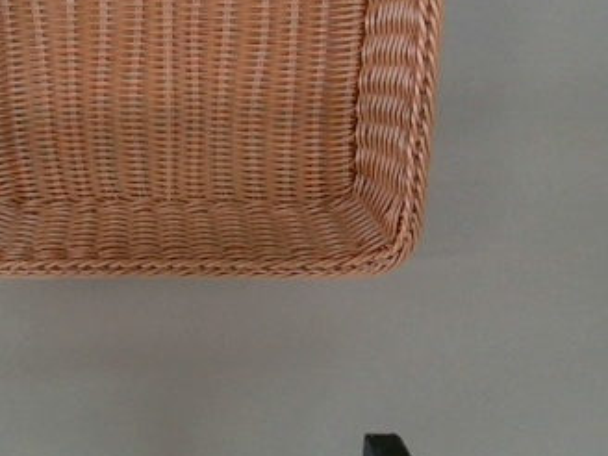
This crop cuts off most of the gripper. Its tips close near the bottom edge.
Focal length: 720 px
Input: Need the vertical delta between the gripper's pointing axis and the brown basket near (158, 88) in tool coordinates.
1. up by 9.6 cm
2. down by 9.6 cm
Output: 1
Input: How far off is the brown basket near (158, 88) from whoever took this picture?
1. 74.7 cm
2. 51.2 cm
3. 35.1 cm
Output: 2
